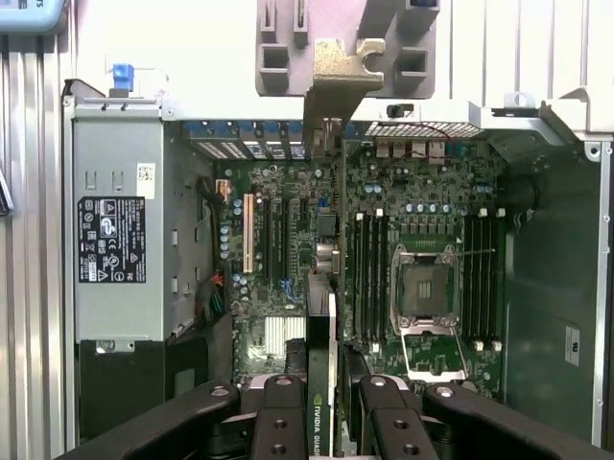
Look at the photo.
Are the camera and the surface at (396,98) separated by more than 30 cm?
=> yes
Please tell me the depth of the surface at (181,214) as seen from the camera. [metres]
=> The surface at (181,214) sits about 0.321 m away.
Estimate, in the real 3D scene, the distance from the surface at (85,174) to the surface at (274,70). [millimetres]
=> ~219 mm
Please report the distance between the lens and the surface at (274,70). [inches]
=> About 15.6 in from the camera.
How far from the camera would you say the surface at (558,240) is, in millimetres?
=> Maybe 331 mm.
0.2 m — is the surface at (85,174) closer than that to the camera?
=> no
